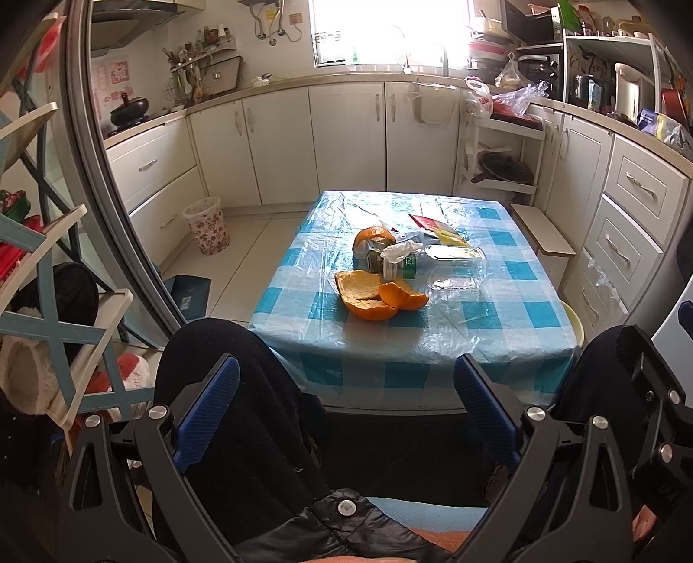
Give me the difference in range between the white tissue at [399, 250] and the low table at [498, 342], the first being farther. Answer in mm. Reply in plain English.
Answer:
Something like 79mm.
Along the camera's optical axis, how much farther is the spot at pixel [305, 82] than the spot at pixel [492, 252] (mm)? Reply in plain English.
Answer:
The gap is 560mm.
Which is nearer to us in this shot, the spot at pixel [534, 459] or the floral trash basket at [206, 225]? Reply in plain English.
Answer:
I'd say the spot at pixel [534, 459].
